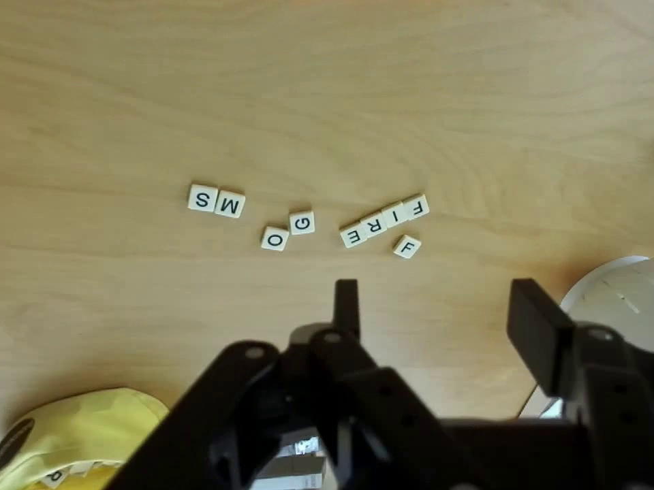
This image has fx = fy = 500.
The estimated depth of the spot at pixel x=194, y=319 from the camera is 43 cm.
Of the spot at pixel x=250, y=156 and the yellow banana-shaped pouch seen at x=84, y=429, the one farther from the camera is the yellow banana-shaped pouch seen at x=84, y=429.
Seen from the camera, the spot at pixel x=42, y=272 lies further off than the spot at pixel x=161, y=453 by about 29 cm.
